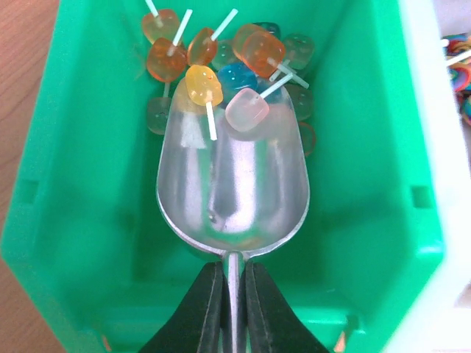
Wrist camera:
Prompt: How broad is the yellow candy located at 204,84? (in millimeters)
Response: 17 mm.

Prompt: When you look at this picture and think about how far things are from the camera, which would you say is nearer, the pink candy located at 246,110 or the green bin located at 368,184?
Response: The green bin.

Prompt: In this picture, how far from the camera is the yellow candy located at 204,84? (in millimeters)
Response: 142 mm.

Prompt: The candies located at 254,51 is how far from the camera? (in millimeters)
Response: 143 mm.

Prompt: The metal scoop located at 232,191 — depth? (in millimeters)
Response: 125 mm.

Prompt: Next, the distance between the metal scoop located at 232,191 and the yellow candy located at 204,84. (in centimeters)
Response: 5.6 cm.

